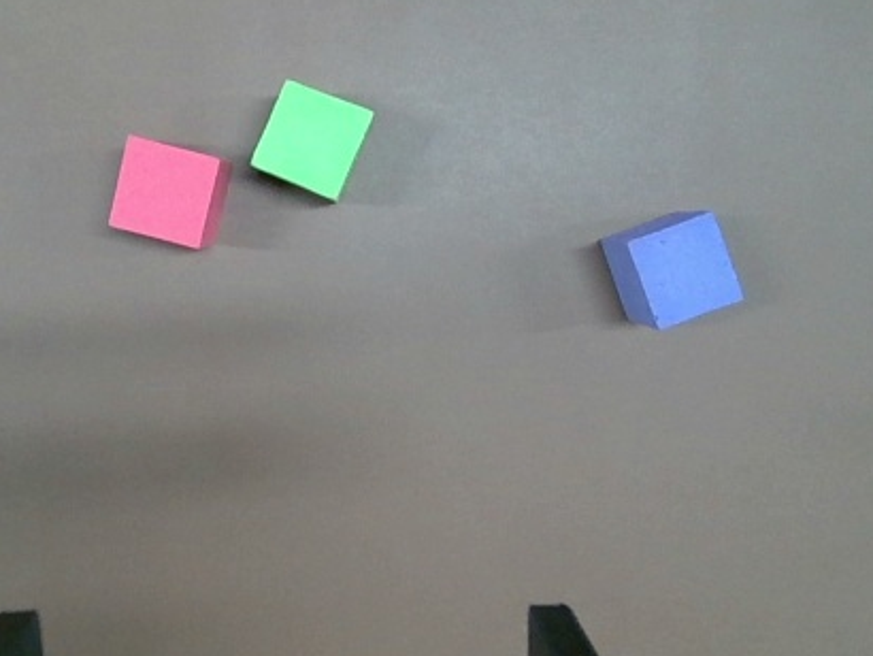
Operator: Seen from the wrist camera, is moving the green block at column 311, row 135 toward the purple block at column 671, row 267 a move to the right or to the left?
Robot: Right
Operator: Getting the purple block at column 671, row 267 to the deep pink block at column 171, row 188 means moving it which way on screen, right or left?
Robot: Left
Operator: Can you tell me if the deep pink block at column 171, row 188 is too wide for a gripper that opens to 11 centimetres?
Robot: No
Operator: Taking the purple block at column 671, row 267 as the starting point, is the green block at column 311, row 135 up or down in the frame?
Robot: Up
